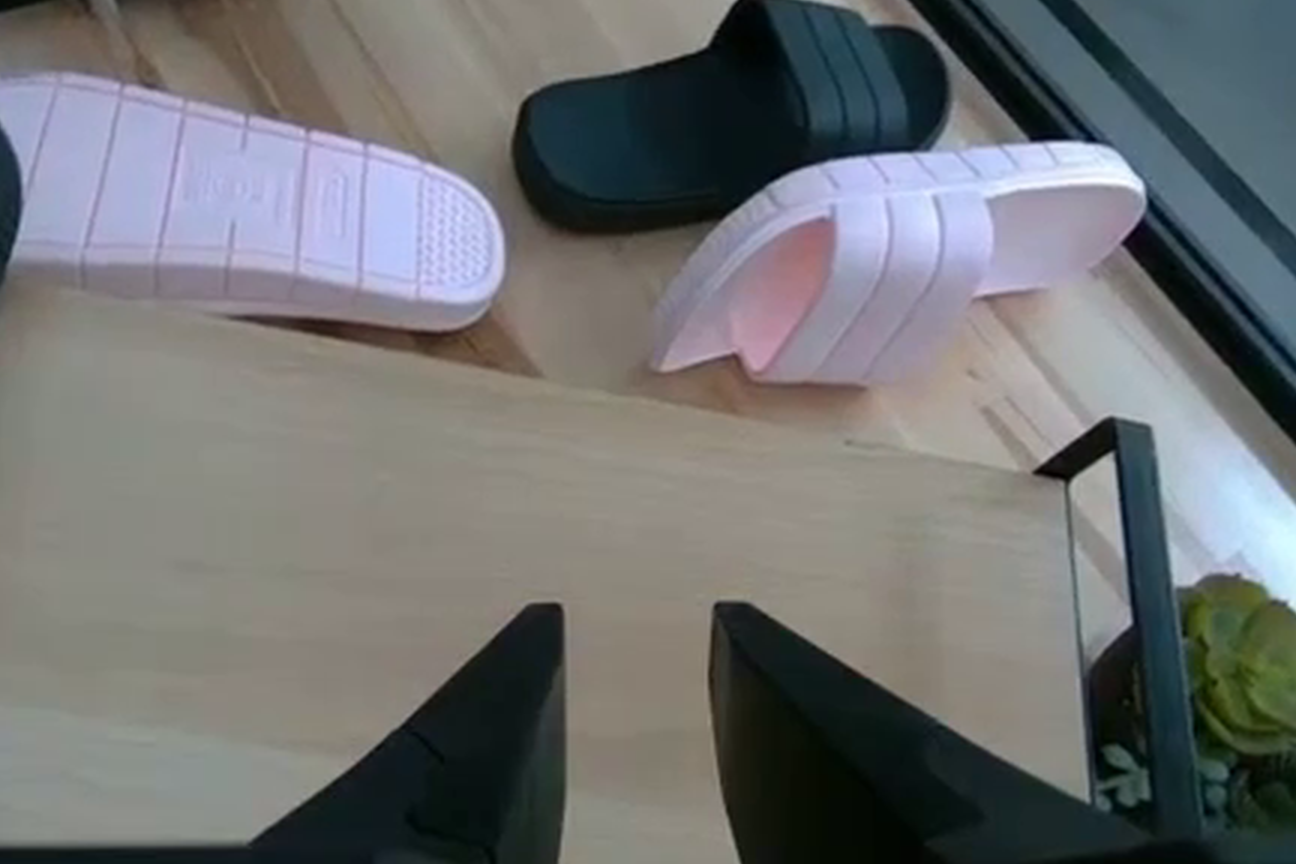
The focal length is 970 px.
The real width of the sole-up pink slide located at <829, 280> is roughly 9.7 cm.
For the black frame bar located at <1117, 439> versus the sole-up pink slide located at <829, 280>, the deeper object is the sole-up pink slide.
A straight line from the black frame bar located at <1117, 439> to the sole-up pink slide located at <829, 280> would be 15.6 cm long.
